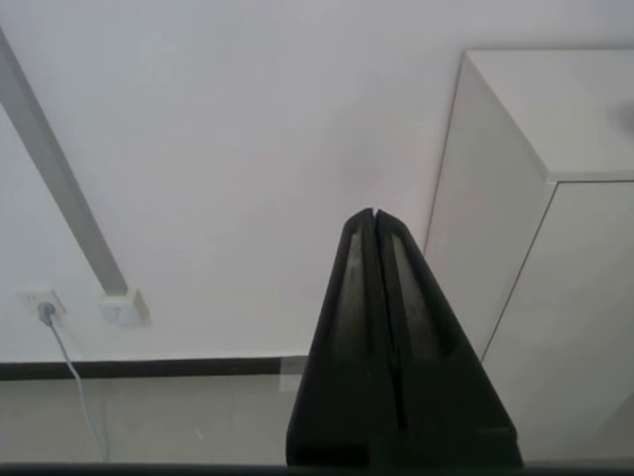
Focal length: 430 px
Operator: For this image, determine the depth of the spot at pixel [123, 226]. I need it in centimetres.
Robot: Estimated at 69.7 centimetres.
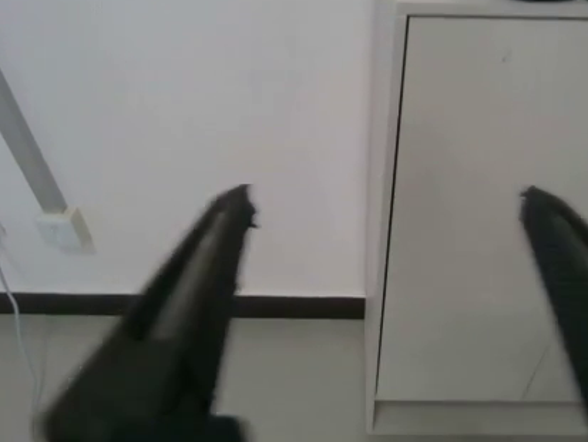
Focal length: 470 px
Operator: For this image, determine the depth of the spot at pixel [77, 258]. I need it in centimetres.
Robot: Estimated at 95.3 centimetres.
